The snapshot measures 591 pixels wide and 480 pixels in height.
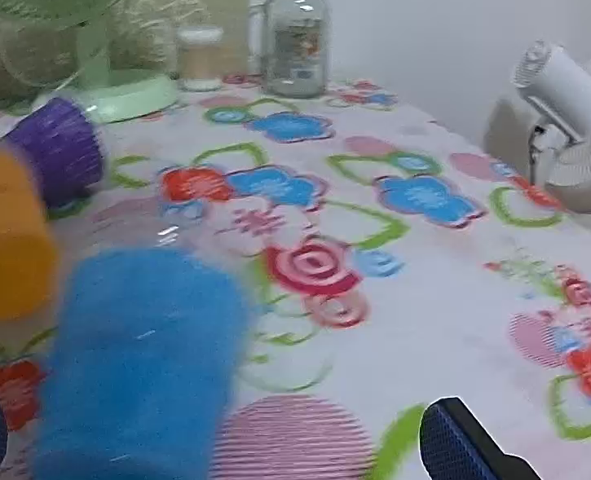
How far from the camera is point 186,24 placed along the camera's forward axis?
24.47 inches

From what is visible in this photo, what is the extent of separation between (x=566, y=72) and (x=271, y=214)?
58.3 cm

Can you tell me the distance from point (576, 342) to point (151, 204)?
27.4 centimetres

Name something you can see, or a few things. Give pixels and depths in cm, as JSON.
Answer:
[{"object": "blue cup", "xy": [143, 377], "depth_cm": 12.6}]

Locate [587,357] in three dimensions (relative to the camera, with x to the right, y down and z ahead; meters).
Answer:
(0.153, 0.057, 0.223)

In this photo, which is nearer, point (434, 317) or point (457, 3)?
point (434, 317)

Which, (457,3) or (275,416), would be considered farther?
(457,3)

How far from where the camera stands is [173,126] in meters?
0.47

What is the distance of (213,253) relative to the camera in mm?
280

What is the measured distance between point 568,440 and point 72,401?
0.19 metres

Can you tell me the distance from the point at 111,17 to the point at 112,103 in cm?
18.6

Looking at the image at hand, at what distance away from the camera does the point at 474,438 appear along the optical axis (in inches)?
3.71

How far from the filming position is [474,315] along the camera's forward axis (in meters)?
0.25

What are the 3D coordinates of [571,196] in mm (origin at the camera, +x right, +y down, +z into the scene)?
(444, -70, 715)

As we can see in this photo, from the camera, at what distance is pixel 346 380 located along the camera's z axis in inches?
8.05

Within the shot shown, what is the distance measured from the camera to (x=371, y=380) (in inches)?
8.11

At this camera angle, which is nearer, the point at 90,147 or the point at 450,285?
the point at 450,285

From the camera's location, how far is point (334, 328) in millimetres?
234
